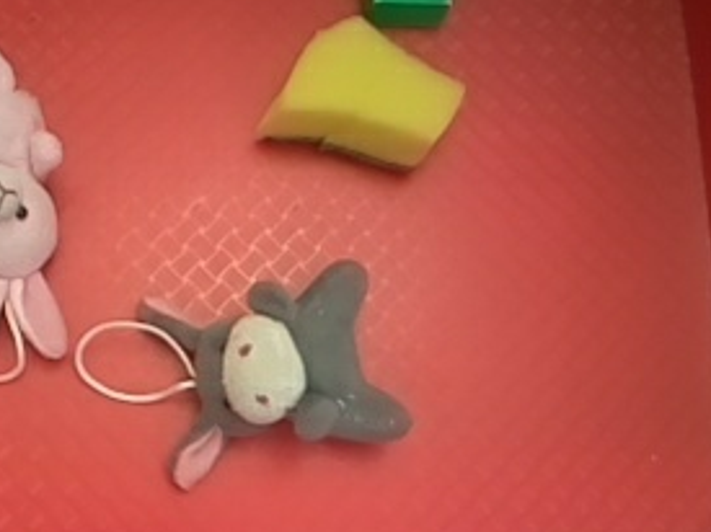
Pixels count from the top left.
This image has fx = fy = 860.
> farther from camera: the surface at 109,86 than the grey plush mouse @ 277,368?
yes
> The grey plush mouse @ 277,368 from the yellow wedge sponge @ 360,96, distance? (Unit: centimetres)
roughly 10.1cm
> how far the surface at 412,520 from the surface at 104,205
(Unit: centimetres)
roughly 15.6cm
